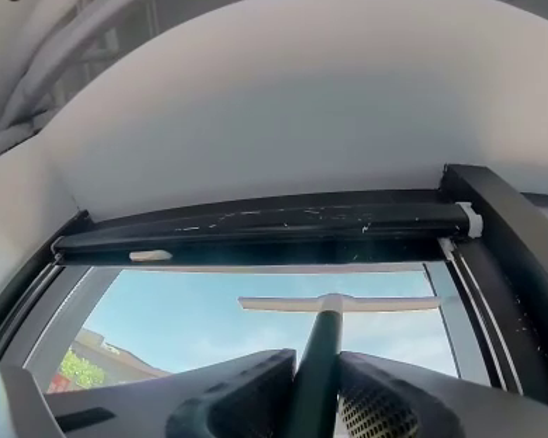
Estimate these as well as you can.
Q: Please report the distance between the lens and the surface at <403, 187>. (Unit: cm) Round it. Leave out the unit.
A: 31
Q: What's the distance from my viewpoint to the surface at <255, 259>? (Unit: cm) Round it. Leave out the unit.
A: 25
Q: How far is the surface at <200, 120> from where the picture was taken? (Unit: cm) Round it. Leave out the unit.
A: 33
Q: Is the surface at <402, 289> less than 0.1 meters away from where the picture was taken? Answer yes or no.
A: No.
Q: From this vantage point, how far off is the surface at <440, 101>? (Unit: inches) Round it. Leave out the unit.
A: 9
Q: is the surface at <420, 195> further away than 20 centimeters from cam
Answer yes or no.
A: Yes.
